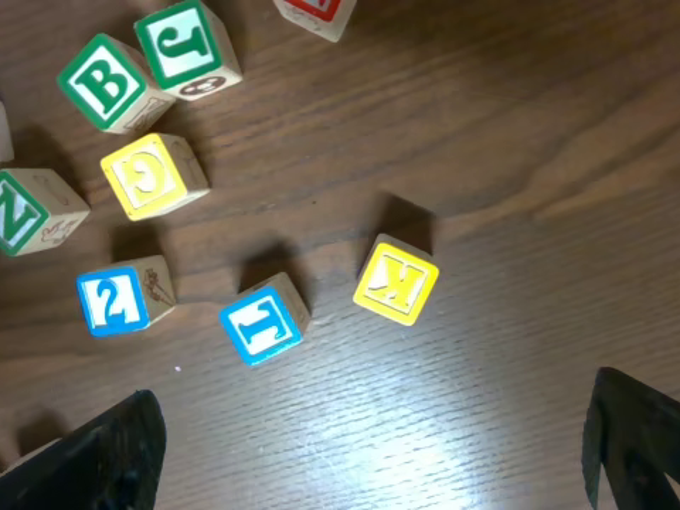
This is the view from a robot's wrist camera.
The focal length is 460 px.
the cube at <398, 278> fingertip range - 11.3 cm
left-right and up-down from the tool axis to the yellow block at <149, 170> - left by 9.4 cm / up by 2.1 cm
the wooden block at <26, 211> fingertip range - 19.5 cm
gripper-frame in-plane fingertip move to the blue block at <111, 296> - left by 11.7 cm / down by 3.5 cm
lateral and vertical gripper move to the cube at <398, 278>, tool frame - right by 1.5 cm / down by 2.4 cm
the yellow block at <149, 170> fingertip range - 15.7 cm
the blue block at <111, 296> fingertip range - 16.5 cm
